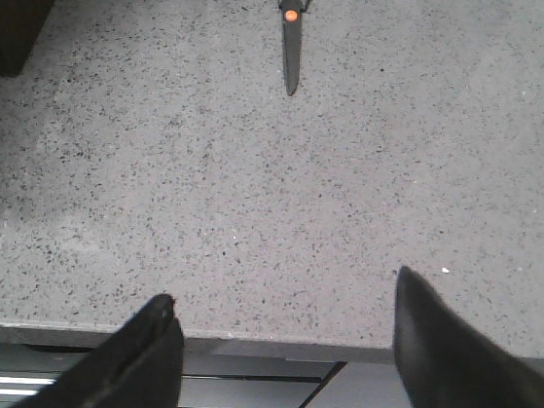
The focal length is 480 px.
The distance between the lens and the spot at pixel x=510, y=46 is 40.2 cm.
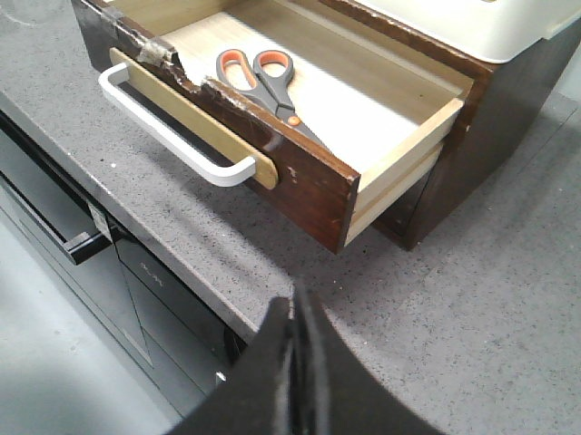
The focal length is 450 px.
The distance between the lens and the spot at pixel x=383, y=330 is 39.9 cm.
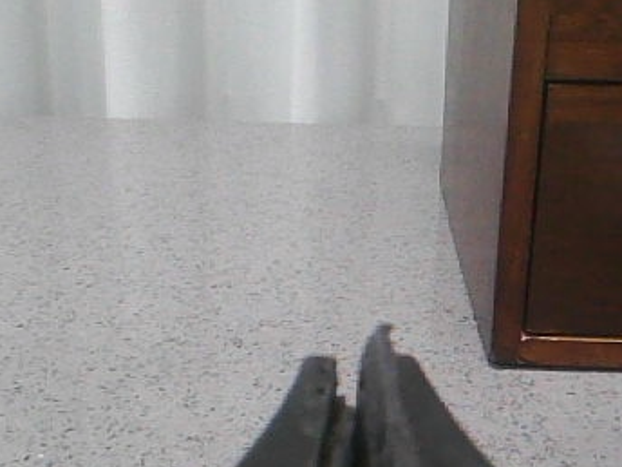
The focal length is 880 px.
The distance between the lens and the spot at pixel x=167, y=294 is 42.8 cm.
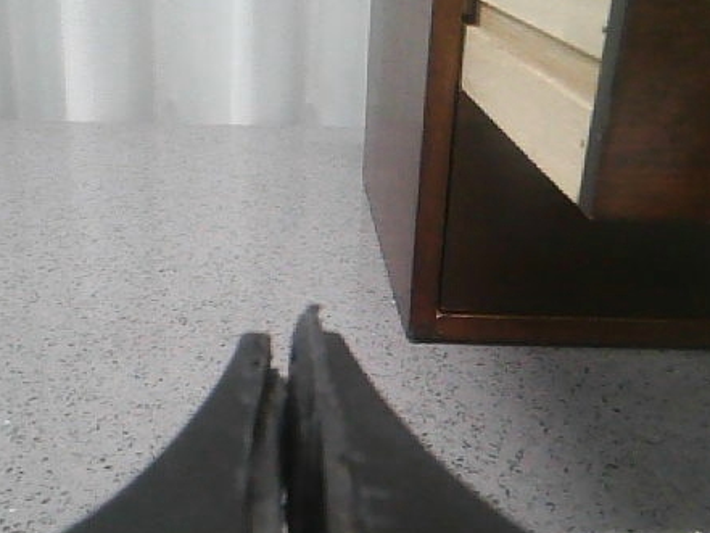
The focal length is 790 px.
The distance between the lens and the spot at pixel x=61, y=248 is 44.8 cm.
